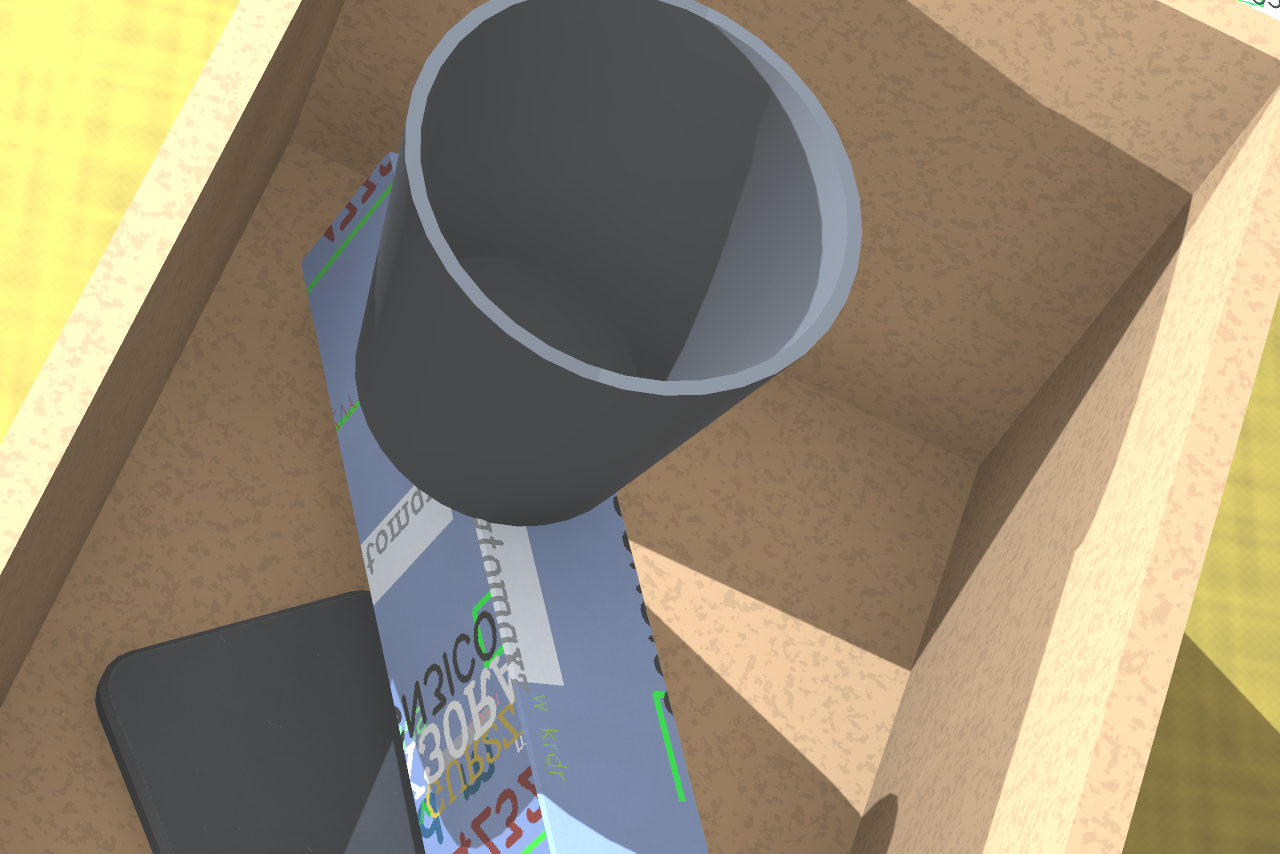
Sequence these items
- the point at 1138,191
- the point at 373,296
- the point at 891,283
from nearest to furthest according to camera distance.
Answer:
the point at 373,296, the point at 1138,191, the point at 891,283

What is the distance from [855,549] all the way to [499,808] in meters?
0.150

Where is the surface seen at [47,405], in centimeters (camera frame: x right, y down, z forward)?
(-9.8, -0.4, 58.5)

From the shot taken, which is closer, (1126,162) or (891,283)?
(1126,162)

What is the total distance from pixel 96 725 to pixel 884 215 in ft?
0.672

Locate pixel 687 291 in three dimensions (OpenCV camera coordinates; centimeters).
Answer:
(1.0, -2.8, 73.5)

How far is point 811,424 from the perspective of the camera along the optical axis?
2.748ft

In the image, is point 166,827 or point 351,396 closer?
point 166,827

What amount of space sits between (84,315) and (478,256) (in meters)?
0.167

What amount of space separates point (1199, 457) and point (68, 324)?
208 millimetres

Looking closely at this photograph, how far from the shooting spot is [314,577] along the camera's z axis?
0.777 meters

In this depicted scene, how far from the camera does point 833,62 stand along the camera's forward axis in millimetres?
751

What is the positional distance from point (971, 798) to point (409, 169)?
16.4cm

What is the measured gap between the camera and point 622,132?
2.372 feet

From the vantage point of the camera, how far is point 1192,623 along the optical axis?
846 mm

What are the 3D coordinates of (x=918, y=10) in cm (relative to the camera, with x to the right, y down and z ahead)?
(5.7, -8.6, 73.1)

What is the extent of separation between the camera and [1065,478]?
2.435ft

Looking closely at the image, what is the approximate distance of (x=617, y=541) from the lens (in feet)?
2.443

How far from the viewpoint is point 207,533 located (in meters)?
0.774

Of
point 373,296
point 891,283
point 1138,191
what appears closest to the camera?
point 373,296

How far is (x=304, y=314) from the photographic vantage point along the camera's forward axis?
2.657 feet

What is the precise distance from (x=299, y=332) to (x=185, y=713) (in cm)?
10.6

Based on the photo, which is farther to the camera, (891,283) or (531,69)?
(891,283)
